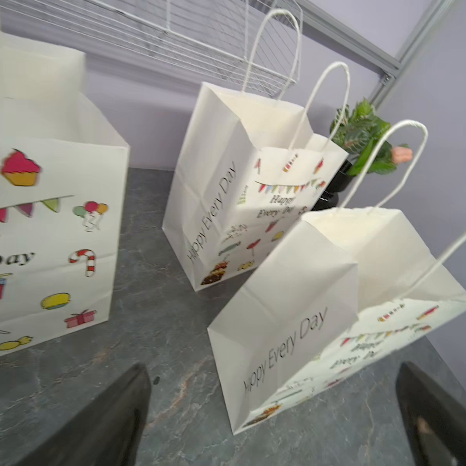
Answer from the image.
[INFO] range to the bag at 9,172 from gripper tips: 206 millimeters
